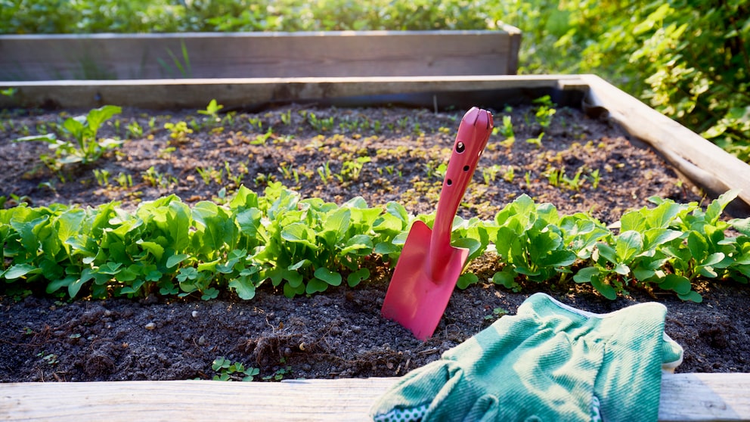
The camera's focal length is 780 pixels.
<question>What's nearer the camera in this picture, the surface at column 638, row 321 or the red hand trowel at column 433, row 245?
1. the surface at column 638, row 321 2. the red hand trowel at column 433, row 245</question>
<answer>1.</answer>
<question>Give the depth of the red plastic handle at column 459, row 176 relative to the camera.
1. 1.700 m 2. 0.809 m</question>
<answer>2.</answer>
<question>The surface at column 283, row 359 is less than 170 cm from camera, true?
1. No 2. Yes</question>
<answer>2.</answer>
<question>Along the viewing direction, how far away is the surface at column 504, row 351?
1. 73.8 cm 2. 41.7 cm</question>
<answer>1.</answer>
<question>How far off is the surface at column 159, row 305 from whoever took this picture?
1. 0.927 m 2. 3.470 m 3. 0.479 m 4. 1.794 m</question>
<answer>1.</answer>
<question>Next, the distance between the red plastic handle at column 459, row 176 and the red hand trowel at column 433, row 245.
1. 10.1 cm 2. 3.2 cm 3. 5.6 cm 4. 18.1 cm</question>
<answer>1.</answer>
